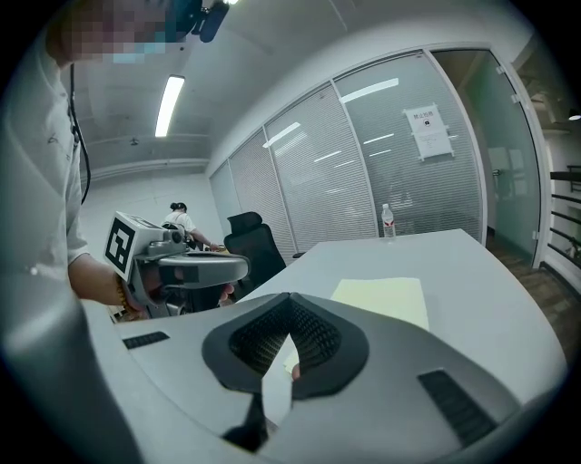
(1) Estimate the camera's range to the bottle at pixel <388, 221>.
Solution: 67 centimeters
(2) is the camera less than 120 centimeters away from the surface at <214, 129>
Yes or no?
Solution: no
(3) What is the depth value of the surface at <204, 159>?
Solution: 264 centimeters
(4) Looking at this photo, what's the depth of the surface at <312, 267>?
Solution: 70 centimeters
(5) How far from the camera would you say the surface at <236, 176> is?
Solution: 229 centimeters
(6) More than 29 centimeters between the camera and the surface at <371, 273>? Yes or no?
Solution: yes
